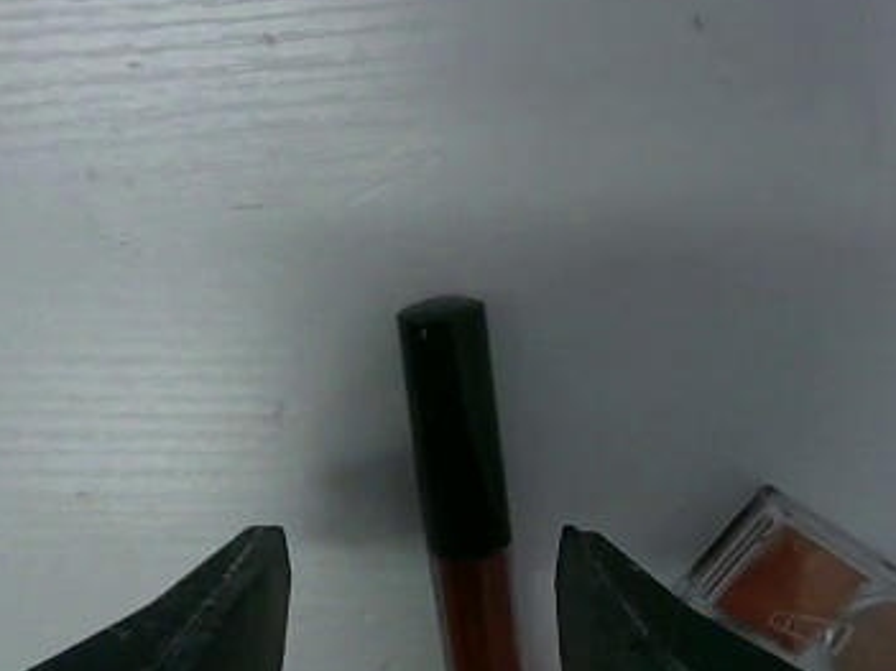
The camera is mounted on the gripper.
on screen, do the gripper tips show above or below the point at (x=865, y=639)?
above
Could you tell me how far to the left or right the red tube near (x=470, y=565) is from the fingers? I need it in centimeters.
0.9 to the right
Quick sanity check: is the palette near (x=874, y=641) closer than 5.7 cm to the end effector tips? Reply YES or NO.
NO
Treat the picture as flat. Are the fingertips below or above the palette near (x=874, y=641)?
above
